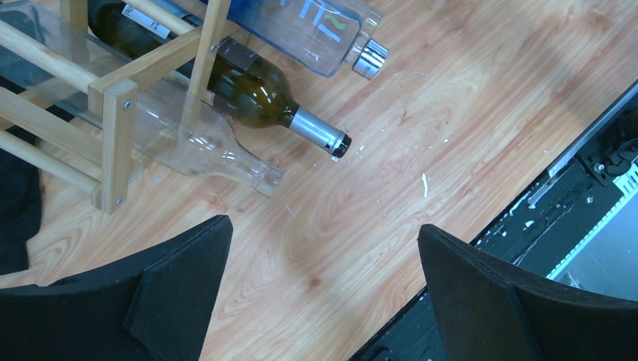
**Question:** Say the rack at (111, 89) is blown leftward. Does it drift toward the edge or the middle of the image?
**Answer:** The edge

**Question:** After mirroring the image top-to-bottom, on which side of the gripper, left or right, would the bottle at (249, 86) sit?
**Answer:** Left

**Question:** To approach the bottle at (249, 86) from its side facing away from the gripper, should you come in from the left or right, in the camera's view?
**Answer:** Left

